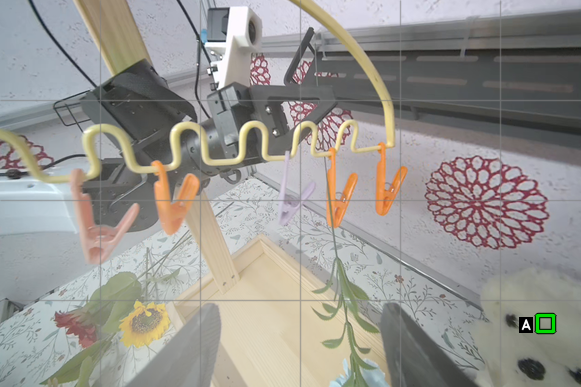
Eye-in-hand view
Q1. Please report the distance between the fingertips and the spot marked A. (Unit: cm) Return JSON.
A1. {"answer_cm": 27.1}

